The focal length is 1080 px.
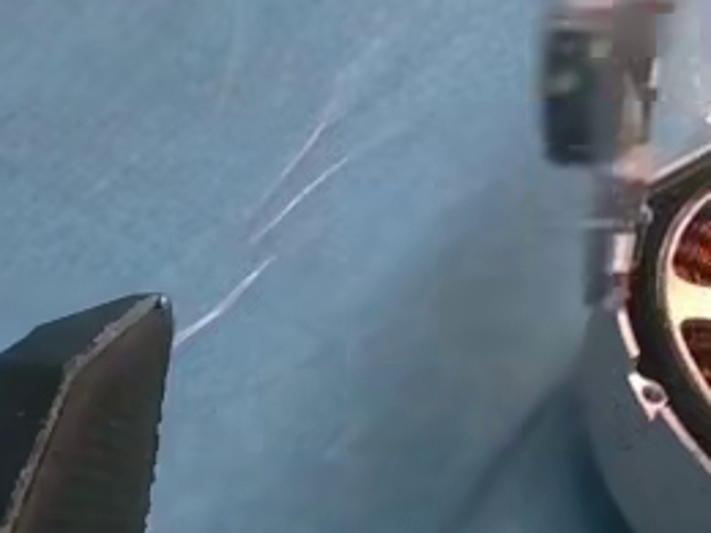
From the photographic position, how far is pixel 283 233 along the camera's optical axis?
0.643ft

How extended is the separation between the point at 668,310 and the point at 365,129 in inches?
3.43

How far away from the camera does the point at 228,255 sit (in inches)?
7.58

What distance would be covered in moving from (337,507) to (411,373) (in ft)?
0.089

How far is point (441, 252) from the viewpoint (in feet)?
0.639

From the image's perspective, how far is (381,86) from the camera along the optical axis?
224 millimetres

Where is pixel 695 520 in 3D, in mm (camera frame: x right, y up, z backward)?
(43, -32, -137)

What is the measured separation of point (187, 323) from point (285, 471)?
33mm

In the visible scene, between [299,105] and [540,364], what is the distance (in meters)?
0.075

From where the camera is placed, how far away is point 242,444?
0.168 m

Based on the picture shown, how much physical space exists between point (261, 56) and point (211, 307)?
0.067 metres

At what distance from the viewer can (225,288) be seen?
0.188 m

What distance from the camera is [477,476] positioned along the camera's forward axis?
0.166 m

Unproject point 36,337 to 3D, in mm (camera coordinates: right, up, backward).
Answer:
(-26, -6, -89)

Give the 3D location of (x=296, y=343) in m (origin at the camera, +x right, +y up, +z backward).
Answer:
(-0.010, -0.013, -0.181)

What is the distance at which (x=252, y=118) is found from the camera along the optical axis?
0.707ft

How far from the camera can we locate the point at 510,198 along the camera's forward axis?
20.5cm
